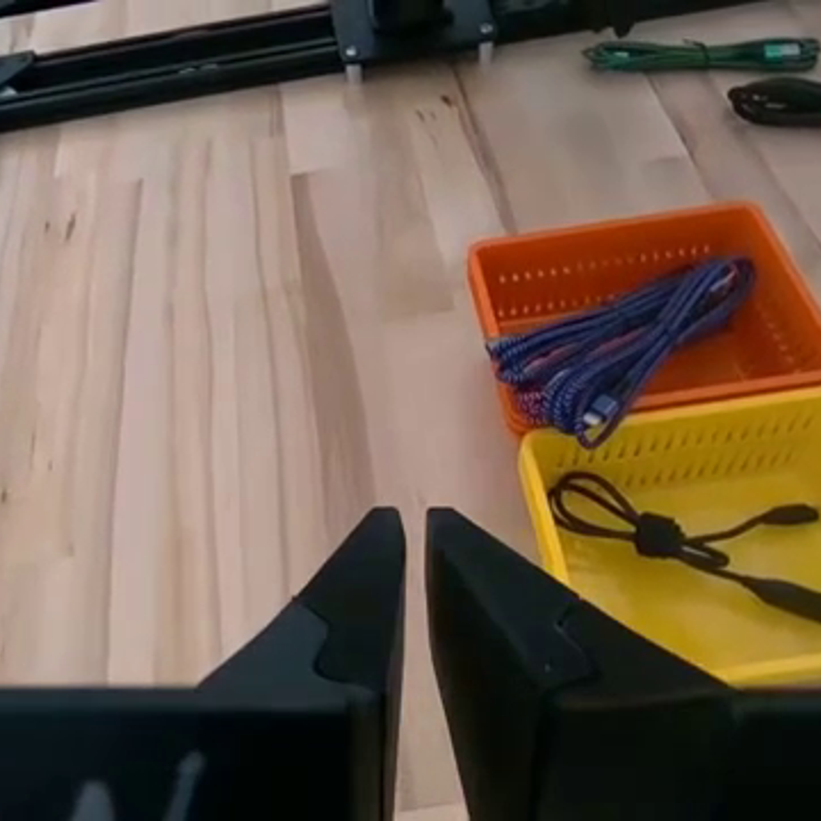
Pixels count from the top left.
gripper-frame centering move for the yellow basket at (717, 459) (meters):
right 0.163 and down 0.082
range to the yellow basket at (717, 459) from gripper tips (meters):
0.289
